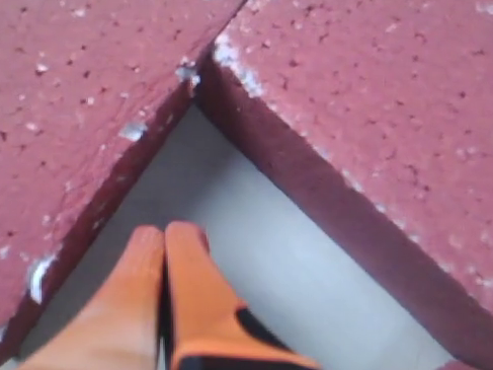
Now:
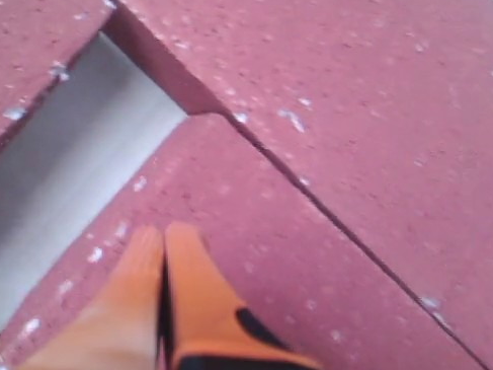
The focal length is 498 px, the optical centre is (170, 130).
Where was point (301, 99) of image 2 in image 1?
out of view
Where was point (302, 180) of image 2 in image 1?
out of view
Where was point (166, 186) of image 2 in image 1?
out of view
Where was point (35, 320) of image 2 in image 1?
out of view
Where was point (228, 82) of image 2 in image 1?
out of view
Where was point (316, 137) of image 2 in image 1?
out of view
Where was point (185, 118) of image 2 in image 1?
[453, 355]
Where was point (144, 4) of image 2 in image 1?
[424, 215]
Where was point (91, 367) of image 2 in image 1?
on the gripper
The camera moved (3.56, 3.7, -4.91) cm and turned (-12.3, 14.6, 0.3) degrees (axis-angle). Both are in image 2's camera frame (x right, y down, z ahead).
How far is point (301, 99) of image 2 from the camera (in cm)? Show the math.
Same point in image 1: out of view, so can't triangulate
Depth by eye ≈ 19.2 cm
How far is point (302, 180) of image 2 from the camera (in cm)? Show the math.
Same point in image 1: out of view, so can't triangulate
Depth by eye ≈ 19.3 cm
